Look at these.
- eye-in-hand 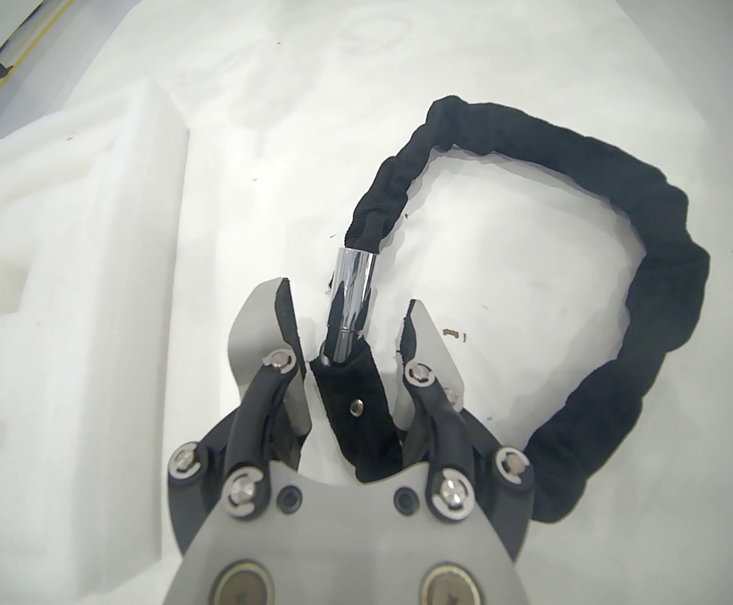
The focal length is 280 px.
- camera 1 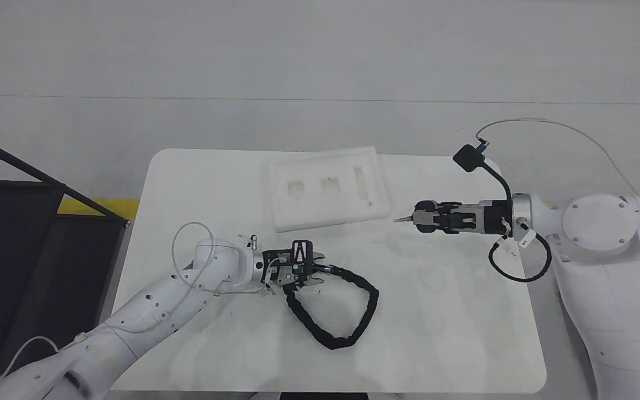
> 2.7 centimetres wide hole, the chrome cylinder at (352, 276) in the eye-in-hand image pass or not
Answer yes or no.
Yes.
